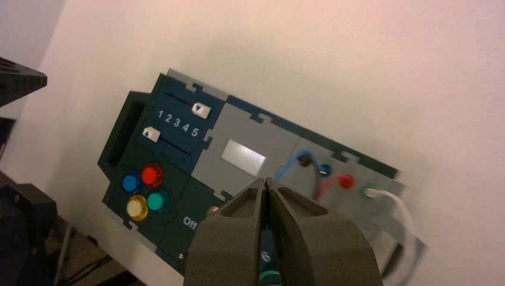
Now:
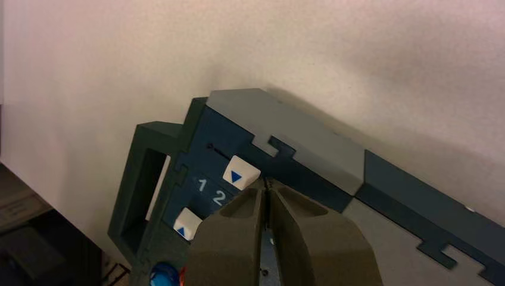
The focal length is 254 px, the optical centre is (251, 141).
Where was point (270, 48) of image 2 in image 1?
[205, 68]
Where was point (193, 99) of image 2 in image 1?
[160, 74]
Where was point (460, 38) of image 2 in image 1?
[284, 58]
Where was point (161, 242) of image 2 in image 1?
[133, 156]
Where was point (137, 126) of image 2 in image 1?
[130, 91]
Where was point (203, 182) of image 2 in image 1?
[161, 112]
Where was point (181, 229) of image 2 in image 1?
[147, 133]
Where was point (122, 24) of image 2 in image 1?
[125, 61]
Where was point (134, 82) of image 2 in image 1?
[126, 93]
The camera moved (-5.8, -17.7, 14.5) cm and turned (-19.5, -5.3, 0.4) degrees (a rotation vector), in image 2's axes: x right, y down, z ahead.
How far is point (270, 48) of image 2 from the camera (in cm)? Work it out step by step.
Same point in image 1: (205, 68)
Lens distortion: small
Corrected for the turn = (205, 68) rotated by (19.5, 5.3, -0.4) degrees = (222, -38)
Parallax in y = -38 − 48 = -86 px
Pixels from centre = -38 − 141 = -179 px
Depth = (focal length × move down − pixels from centre × move ahead) ÷ parallax = (254 × (-17.7) − (-179) × 14.5) ÷ (-86) = (-4495.8 − (-2595.5)) ÷ (-86) = -1900.3 ÷ (-86) = 22.1 cm
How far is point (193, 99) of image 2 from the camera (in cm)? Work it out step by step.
Same point in image 1: (160, 74)
Lens distortion: small
Corrected for the turn = (160, 74) rotated by (19.5, 5.3, -0.4) degrees = (172, -27)
Parallax in y = -27 − 99 = -126 px
Pixels from centre = -27 − 141 = -168 px
Depth = (focal length × move down − pixels from centre × move ahead) ÷ parallax = (254 × (-17.7) − (-168) × 14.5) ÷ (-126) = (-4495.8 − (-2436)) ÷ (-126) = -2059.8 ÷ (-126) = 16.3 cm
